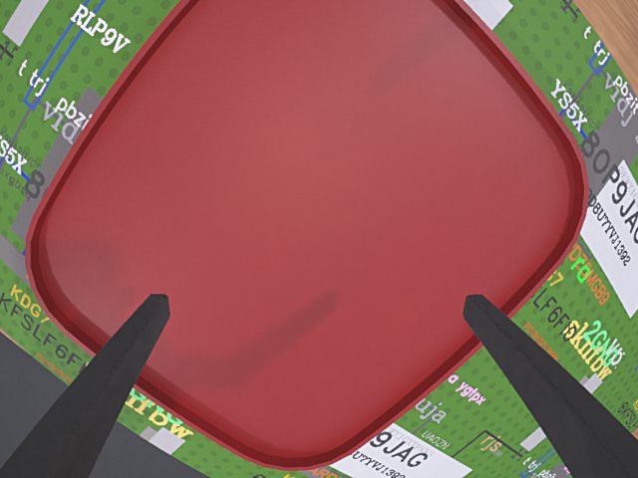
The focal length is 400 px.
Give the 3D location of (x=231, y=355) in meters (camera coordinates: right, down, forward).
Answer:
(-0.052, 0.070, 0.226)

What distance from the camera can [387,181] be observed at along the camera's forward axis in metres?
0.202

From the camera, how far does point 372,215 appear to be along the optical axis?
206 millimetres

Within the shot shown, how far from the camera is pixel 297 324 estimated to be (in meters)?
0.222

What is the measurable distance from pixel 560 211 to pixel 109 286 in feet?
0.901

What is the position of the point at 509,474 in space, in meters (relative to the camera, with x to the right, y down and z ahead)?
(0.176, 0.212, 0.288)

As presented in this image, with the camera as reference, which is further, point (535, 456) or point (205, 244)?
point (535, 456)

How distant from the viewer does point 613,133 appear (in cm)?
20.3

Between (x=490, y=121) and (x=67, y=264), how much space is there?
0.255m

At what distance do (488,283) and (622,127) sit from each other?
14.2cm

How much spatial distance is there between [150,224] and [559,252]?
240 mm

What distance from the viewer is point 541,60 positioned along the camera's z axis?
18.9 cm

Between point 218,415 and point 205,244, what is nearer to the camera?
point 205,244

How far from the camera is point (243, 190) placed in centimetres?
19.8

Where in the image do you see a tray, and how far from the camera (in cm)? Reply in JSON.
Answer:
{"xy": [307, 213], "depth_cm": 20.4}

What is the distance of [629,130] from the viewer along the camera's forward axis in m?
0.203

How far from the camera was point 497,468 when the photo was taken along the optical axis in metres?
0.283
